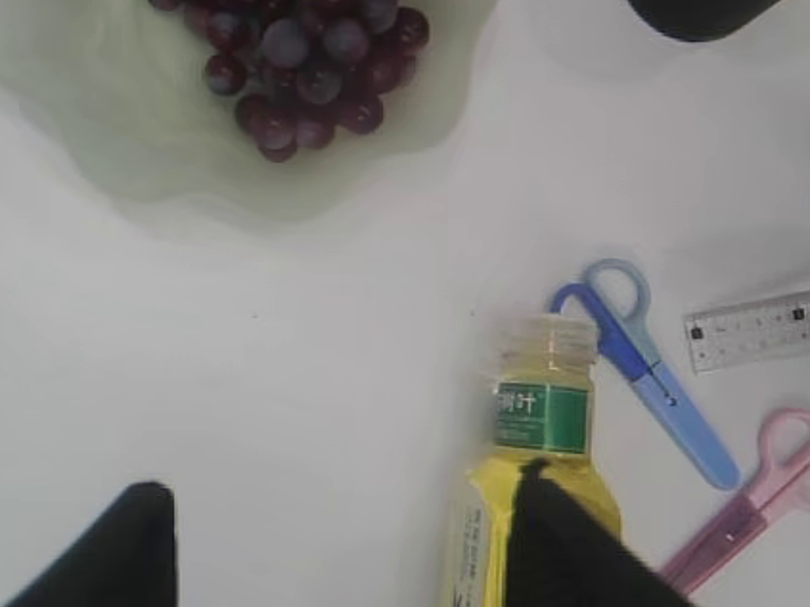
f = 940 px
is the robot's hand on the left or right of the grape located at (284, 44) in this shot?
right

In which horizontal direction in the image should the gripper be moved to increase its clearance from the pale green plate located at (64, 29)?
right

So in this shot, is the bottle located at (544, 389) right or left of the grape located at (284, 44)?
right

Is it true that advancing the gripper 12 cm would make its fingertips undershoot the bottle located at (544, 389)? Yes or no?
yes

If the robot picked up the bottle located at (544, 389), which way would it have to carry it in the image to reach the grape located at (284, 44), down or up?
up

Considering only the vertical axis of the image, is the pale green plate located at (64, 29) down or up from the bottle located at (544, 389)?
up

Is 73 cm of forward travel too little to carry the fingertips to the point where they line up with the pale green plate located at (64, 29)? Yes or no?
no

